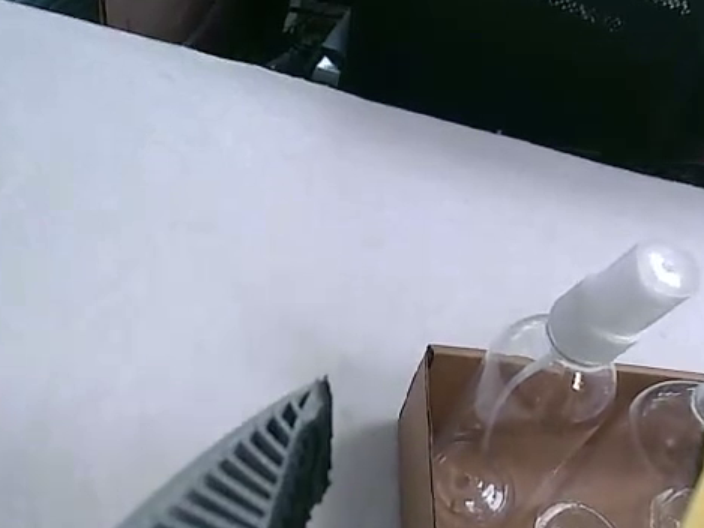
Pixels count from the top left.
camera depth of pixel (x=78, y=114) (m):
0.42
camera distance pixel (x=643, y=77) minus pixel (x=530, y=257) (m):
0.17
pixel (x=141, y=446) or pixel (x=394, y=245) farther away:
pixel (x=394, y=245)
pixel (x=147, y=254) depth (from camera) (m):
0.35
